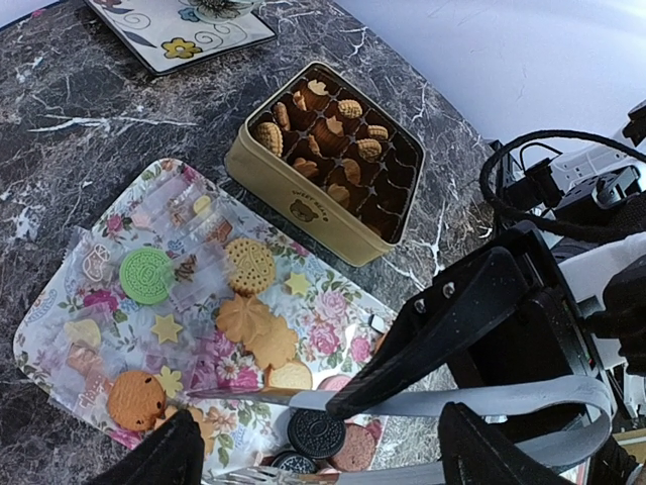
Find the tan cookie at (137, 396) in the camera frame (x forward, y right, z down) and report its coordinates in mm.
[201, -121, 105]
